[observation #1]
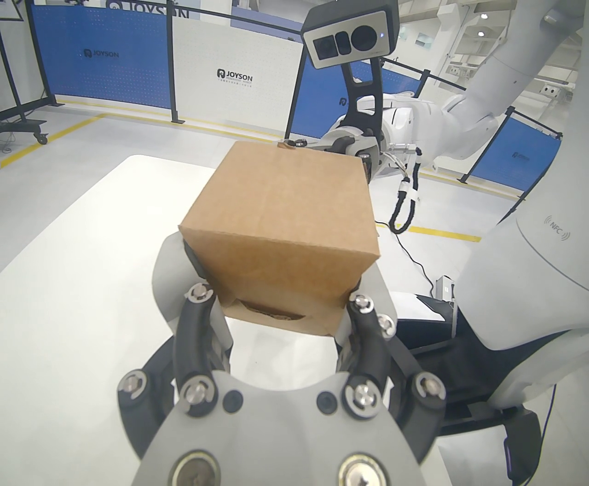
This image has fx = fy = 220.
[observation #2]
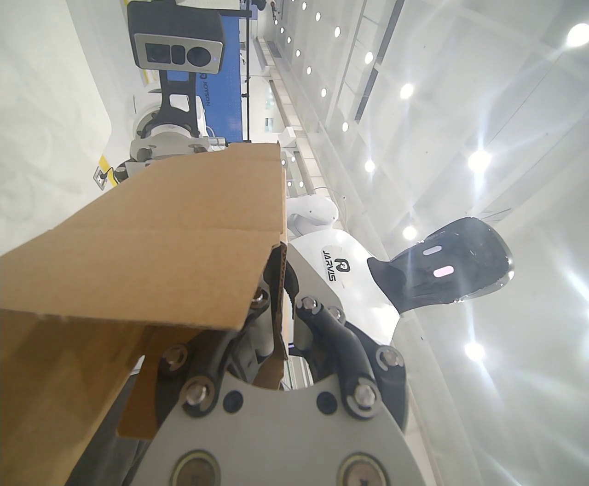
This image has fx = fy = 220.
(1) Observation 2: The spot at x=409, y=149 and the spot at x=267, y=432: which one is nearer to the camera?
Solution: The spot at x=267, y=432 is the nearer one.
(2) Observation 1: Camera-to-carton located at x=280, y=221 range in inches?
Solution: Around 3.4 inches.
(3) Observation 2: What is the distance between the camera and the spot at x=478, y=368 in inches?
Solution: Depth: 129.1 inches.
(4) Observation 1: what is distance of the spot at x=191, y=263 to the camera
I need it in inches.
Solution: Estimated at 3.7 inches.
